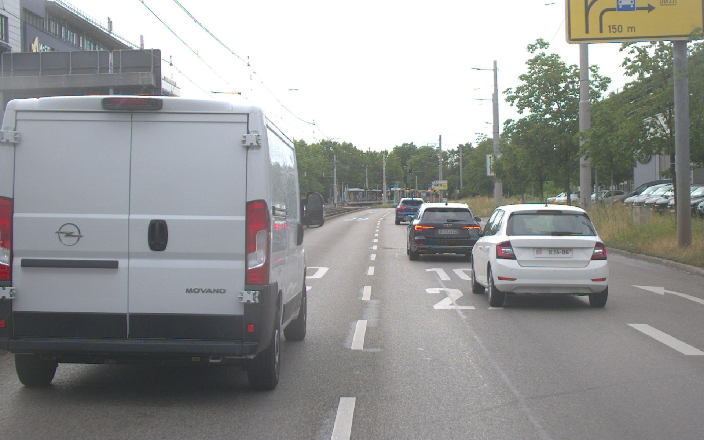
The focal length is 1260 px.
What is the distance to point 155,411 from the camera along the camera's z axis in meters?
8.69

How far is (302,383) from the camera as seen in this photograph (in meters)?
10.1

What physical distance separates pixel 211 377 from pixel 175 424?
39cm

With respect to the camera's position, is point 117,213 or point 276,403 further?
point 276,403

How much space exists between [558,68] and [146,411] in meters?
48.1

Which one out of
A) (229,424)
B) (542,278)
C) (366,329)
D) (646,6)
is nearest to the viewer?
(229,424)

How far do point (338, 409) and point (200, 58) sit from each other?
2609 mm

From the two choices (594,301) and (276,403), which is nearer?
(276,403)

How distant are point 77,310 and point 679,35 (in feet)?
76.5

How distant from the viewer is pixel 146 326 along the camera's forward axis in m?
8.27

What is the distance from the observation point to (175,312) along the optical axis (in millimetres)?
8283

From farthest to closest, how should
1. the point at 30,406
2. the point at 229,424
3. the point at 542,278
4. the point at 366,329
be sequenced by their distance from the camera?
the point at 542,278 > the point at 366,329 > the point at 30,406 > the point at 229,424

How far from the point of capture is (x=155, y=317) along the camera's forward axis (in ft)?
27.2

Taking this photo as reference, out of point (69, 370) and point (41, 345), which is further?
point (69, 370)

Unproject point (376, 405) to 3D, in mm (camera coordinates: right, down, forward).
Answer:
(197, 1369, 9122)

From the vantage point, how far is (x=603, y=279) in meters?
16.5

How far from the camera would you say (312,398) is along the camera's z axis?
9456 mm

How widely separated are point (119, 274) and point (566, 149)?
4727 cm

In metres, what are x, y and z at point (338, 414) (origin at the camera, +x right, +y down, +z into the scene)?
(-0.08, 1.37, 8.69)

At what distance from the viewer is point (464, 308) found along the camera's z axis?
55.9 ft

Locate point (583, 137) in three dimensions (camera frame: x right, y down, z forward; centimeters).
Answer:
(1005, -334, 5410)

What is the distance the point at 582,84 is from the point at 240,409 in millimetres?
47487

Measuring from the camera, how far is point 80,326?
8286mm
